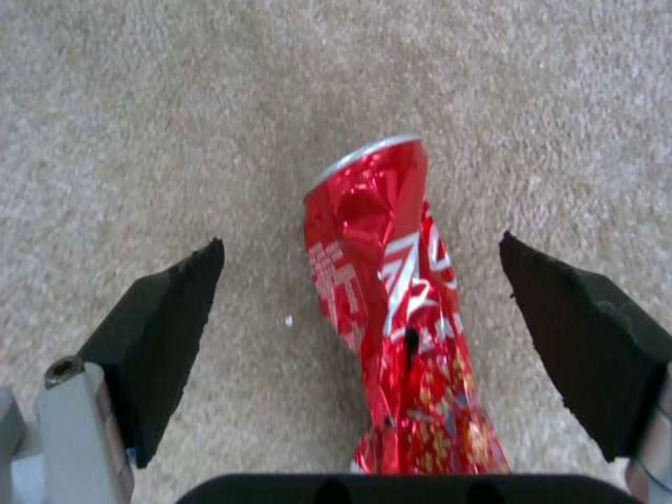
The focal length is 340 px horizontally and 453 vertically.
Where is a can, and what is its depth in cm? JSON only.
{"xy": [392, 294], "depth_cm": 12.1}
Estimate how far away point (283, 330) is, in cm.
15.8
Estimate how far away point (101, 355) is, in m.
0.065
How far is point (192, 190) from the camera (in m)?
0.164
